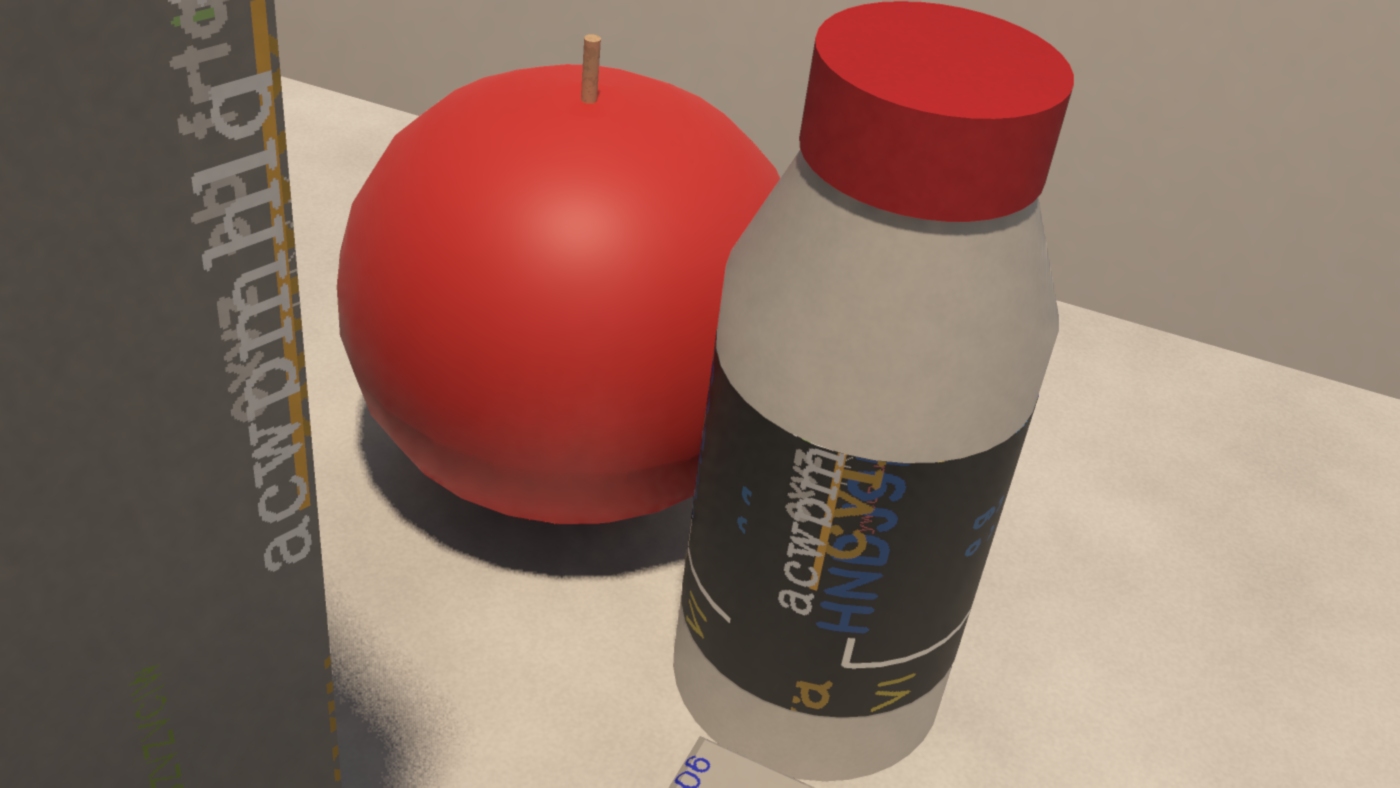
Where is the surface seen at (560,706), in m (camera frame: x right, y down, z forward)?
(-0.021, 0.048, 0.222)

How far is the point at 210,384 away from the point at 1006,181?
9.2 centimetres

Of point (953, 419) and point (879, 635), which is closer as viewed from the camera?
point (953, 419)

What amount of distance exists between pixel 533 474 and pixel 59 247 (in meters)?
0.129

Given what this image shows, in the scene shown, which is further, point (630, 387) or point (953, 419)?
point (630, 387)

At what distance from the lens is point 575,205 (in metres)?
0.208

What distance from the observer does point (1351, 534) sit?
27.2 centimetres

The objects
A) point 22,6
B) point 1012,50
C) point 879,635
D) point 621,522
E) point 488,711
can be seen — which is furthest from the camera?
point 621,522

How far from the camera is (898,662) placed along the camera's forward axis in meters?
0.201

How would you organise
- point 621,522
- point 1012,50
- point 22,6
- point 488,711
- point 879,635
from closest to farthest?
point 22,6 → point 1012,50 → point 879,635 → point 488,711 → point 621,522

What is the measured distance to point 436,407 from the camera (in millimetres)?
215

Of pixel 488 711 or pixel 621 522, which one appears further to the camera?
pixel 621 522

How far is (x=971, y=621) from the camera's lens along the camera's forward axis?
0.245 metres

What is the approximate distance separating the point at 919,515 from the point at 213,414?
0.324ft

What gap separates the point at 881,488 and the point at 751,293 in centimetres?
2.9

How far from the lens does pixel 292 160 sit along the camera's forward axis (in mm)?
338

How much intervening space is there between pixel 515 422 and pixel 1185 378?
0.161m

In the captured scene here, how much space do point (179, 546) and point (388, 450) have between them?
15.1 centimetres

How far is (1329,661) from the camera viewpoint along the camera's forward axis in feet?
0.806

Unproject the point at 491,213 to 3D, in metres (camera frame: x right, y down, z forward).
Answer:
(-0.030, -0.026, 0.208)

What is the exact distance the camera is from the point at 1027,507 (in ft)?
0.882

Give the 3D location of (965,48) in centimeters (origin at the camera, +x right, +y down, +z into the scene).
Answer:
(3.1, -4.0, 16.8)

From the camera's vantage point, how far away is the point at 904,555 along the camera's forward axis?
187 millimetres
